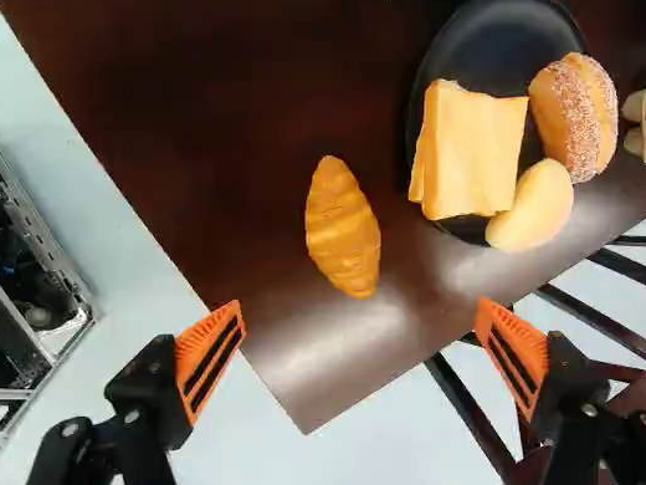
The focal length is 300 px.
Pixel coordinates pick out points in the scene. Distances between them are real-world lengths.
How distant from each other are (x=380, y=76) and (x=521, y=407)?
10.66 inches

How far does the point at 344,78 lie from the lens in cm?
26.1

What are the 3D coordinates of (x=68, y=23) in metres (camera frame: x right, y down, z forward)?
(-0.168, -0.146, 0.216)

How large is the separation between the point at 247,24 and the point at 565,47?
1.061 feet

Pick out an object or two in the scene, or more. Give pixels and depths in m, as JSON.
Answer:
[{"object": "black plate", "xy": [488, 35], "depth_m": 0.269}, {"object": "croissant", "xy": [342, 228], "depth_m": 0.254}]

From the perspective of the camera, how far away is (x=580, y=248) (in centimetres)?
39.1

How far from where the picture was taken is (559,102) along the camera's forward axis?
0.879 feet

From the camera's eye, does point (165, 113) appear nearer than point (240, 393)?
Yes

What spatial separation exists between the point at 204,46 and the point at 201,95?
34mm

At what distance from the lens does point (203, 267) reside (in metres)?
0.280

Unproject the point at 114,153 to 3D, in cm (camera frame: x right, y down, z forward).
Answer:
(-15.3, -6.6, 24.3)

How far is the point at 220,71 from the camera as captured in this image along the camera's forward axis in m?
0.242

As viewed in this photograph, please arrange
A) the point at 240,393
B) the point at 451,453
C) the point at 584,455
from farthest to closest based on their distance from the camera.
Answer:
the point at 451,453 → the point at 240,393 → the point at 584,455

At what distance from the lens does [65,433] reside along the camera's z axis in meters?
0.107

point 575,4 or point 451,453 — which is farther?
point 451,453

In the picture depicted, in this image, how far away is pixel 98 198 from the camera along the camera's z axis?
0.957 meters

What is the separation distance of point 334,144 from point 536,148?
0.244 metres

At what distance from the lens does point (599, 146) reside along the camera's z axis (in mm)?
272
